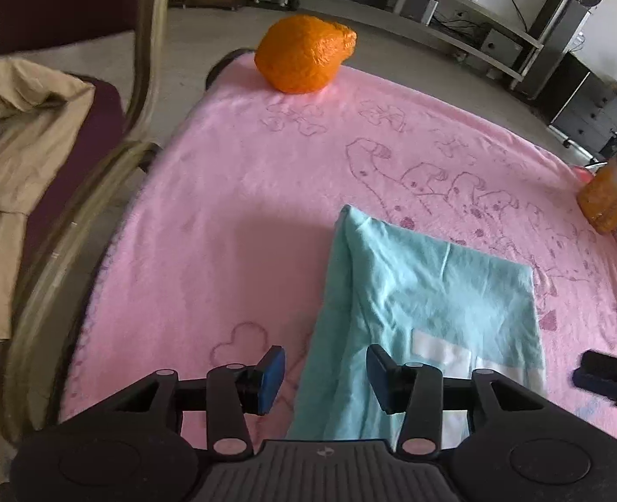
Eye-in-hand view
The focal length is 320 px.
what depth is the pink blanket at (246, 196) at
Answer in mm.
=> about 242 millimeters
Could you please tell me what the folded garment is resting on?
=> A pink cloth
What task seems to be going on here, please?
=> A gripper seems to be folding or handling a piece of teal clothing.
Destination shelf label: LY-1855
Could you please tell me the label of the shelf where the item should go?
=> LY-1855
Which one's further back, point (511, 282) or the light blue shirt at (428, 313)?
=> point (511, 282)
Please tell me whether the maroon chair at (92, 132) or the large orange fruit at (304, 54) is farther from the camera.
=> the large orange fruit
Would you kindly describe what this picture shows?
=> A black gripper is in front of a folded teal garment on a pink cloth with printed drawings, with an orange fruit at the far edge and a chair to the left.
